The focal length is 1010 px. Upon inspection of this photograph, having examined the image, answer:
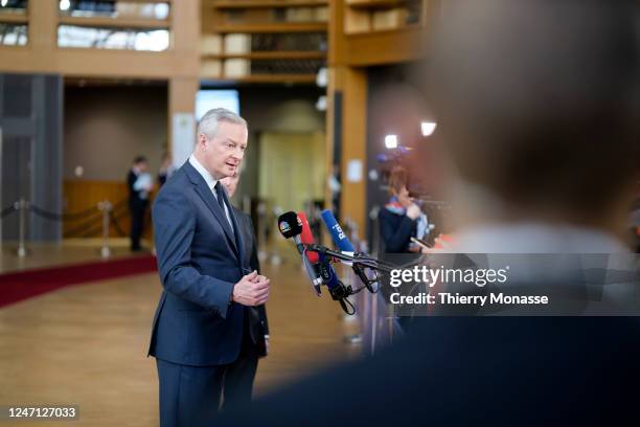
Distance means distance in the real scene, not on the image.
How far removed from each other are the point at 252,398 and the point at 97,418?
10.0 feet

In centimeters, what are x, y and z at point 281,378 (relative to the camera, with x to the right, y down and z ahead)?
(-7, 31, 192)

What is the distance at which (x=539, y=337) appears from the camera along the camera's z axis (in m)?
1.90

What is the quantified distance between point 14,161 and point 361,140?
17.6 feet

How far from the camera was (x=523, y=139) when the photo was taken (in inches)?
88.3

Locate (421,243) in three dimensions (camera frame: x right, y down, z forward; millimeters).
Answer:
(328, 96, 3256)

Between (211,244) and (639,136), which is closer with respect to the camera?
(639,136)

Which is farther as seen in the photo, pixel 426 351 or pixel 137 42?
pixel 137 42

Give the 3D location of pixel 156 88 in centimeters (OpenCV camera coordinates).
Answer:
(-312, -239, 1931)

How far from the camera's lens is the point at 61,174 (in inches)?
623

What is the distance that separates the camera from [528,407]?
5.76ft

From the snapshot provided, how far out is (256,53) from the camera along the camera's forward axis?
18.0m

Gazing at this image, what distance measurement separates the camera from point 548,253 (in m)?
2.17

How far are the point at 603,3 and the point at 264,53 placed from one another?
1594cm

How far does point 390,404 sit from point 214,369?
1213mm

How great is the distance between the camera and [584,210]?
2.22 metres

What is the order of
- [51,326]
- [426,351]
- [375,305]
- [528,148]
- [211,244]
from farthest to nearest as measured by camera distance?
[51,326] → [375,305] → [211,244] → [528,148] → [426,351]

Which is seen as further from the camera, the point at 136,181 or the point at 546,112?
the point at 136,181

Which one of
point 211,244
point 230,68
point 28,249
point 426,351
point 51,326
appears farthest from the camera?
point 230,68

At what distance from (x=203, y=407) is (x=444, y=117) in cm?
105

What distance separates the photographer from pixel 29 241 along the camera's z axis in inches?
606

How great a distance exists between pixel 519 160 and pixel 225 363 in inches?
44.0

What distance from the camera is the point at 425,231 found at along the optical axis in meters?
4.05
